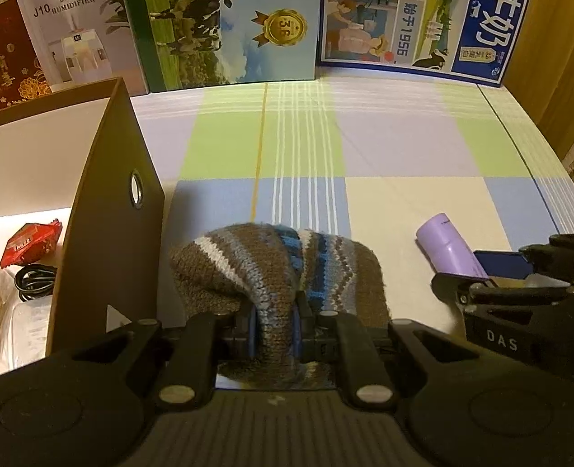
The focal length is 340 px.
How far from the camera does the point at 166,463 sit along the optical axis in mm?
42

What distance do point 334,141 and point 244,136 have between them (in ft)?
0.28

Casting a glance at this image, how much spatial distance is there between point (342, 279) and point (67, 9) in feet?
1.23

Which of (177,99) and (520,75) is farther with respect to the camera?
(520,75)

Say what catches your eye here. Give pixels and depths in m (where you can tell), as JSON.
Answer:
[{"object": "coiled black cable", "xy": [34, 284]}, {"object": "bench", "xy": [398, 145], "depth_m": 0.310}, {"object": "open box", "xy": [113, 199], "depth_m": 0.155}, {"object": "knit hat", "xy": [279, 268], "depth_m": 0.139}, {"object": "red packet", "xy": [29, 239], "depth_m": 0.194}]

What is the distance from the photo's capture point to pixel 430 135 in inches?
12.64

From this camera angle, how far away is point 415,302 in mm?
222

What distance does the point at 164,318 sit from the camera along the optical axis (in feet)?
0.69

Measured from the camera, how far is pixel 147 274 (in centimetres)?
20.2

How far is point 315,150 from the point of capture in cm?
30.4

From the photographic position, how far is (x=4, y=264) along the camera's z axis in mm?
177

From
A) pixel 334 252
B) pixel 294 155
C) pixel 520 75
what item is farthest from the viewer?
pixel 520 75

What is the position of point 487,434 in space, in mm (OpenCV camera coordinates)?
(35, 36, 44)

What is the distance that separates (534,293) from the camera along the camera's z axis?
13.4 centimetres

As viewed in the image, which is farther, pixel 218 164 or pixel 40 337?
pixel 218 164

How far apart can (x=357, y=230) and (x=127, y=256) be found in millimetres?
166

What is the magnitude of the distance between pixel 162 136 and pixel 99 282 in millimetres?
221

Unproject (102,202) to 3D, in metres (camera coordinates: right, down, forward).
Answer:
(-0.087, -0.014, 0.142)
